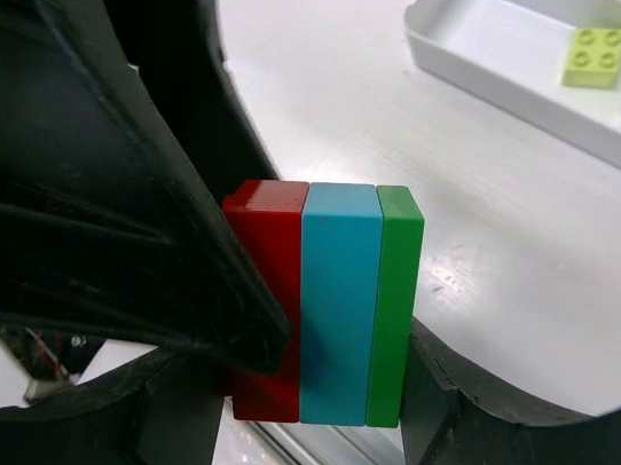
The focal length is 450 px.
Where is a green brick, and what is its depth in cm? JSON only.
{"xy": [403, 221], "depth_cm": 10.3}
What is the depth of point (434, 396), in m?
0.088
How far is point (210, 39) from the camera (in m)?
0.139
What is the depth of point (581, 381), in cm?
28.8
